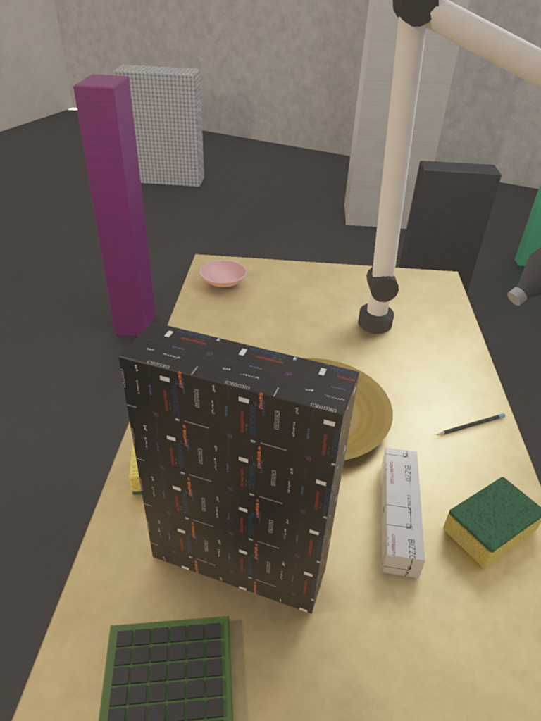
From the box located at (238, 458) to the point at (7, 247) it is 280.6 cm.
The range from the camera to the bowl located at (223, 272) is 124.6 cm.
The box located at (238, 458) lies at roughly 52.0 cm from the camera.
